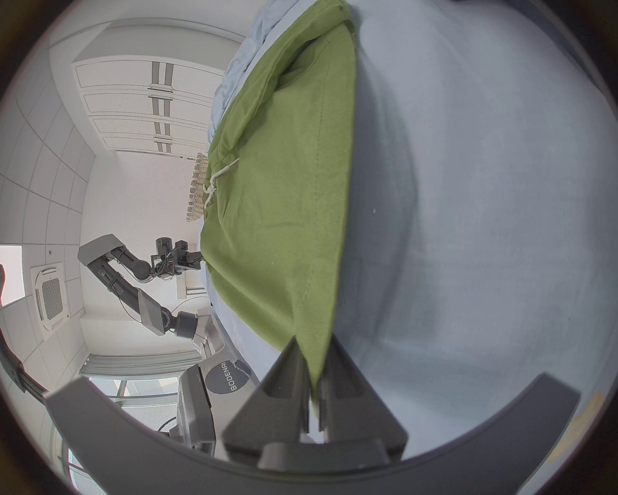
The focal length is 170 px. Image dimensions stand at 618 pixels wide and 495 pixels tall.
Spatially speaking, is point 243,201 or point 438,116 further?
point 243,201

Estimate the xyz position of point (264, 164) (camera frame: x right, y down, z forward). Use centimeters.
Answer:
(-4.6, -8.7, 16.1)

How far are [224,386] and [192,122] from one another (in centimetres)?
217.1

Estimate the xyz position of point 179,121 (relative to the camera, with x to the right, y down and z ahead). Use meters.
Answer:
(-1.352, -1.319, 1.204)

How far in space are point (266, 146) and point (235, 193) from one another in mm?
89

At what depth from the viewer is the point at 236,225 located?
0.664 ft

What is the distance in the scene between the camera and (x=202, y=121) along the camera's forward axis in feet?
4.214

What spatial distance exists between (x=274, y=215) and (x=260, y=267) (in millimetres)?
50

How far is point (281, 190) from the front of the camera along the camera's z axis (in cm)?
13.4

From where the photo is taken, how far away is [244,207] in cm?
19.2

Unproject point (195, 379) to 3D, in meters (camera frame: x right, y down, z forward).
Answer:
(-0.185, 0.215, 0.197)

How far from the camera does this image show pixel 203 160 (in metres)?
0.502

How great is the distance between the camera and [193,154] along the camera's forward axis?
188.2 cm

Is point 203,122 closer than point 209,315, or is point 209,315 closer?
point 209,315

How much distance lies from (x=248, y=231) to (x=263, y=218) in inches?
1.31

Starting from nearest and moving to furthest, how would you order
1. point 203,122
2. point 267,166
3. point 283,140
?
1. point 283,140
2. point 267,166
3. point 203,122

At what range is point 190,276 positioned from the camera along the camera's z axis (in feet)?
9.619

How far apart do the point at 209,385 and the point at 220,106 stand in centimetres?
113.5

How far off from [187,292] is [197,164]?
3370mm

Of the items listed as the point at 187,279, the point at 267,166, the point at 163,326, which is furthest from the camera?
the point at 187,279

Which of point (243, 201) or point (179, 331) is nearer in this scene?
point (243, 201)

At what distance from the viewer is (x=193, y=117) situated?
1.201 m

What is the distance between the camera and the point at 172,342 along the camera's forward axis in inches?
98.56
